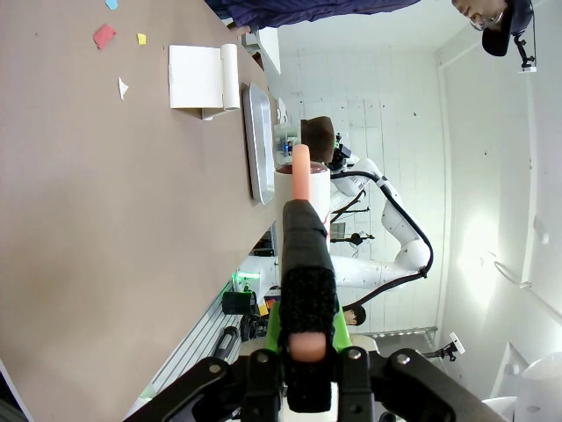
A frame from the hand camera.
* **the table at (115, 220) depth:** 0.31 m
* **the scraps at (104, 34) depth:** 0.27 m
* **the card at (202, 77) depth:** 0.45 m
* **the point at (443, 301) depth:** 3.79 m
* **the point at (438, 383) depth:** 0.08 m
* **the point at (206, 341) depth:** 0.86 m
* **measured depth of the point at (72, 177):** 0.24 m
